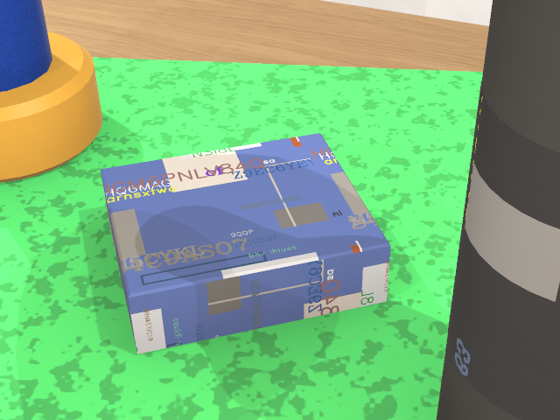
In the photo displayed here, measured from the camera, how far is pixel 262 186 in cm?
31.8

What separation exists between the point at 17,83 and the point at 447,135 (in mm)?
188

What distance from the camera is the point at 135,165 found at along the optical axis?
0.330m

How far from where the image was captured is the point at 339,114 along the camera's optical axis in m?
0.411

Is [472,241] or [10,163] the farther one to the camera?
[10,163]

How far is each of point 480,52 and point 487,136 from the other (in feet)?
0.945

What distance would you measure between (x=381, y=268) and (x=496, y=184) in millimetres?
111

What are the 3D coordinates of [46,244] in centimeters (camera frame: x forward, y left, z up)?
(33.5, 8.9, -1.3)

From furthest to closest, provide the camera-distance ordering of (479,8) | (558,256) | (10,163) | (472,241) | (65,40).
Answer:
(479,8)
(65,40)
(10,163)
(472,241)
(558,256)

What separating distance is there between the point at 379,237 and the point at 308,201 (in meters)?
0.031

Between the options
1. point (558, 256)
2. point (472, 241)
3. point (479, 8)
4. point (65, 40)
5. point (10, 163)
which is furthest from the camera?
point (479, 8)

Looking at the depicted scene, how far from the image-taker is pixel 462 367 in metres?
0.224

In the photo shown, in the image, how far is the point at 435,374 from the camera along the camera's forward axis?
0.278 m

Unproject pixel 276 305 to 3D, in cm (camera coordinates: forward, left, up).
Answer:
(29.1, 0.1, -3.2)

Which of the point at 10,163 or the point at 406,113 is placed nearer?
the point at 10,163

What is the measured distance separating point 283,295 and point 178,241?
1.55 inches

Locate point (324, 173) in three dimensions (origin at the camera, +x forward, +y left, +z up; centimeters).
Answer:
(32.4, -1.6, 1.3)

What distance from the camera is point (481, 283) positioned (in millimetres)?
204

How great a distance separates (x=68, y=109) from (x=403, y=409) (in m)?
0.190

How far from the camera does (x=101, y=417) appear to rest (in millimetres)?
266

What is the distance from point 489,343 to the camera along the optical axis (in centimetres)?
20.9

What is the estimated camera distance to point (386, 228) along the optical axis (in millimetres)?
340

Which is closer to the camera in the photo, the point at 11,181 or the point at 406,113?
the point at 11,181
